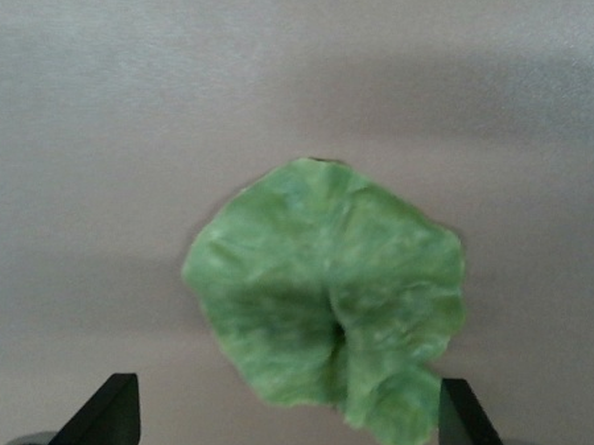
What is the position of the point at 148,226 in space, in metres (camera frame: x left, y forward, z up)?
(0.061, 0.213, -0.002)

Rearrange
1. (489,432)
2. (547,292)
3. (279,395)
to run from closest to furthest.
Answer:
(489,432), (547,292), (279,395)

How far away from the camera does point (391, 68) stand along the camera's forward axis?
7.45 inches

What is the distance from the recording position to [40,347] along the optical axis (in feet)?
0.763

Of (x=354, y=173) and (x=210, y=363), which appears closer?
(x=354, y=173)

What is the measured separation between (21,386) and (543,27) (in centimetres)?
26.7

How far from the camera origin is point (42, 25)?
19.3 centimetres

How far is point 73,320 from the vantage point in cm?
22.7

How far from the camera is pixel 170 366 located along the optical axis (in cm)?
23.1

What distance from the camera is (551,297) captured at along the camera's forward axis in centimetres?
21.2

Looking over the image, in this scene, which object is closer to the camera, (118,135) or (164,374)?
(118,135)

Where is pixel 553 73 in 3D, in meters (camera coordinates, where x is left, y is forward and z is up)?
(-0.097, 0.186, 0.056)

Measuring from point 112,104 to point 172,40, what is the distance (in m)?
0.034

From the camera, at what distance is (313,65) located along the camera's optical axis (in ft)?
0.626

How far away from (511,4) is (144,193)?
0.518 feet

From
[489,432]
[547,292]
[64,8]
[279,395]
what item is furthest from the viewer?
[279,395]

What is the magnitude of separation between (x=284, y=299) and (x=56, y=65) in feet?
0.419

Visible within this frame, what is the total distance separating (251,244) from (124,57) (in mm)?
87

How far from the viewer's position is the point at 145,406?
0.782 feet

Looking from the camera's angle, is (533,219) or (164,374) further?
(164,374)

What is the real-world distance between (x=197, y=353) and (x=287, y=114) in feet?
0.366

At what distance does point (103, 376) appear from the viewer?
0.235 meters

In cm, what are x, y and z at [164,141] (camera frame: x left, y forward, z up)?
(5.2, 20.3, 3.2)
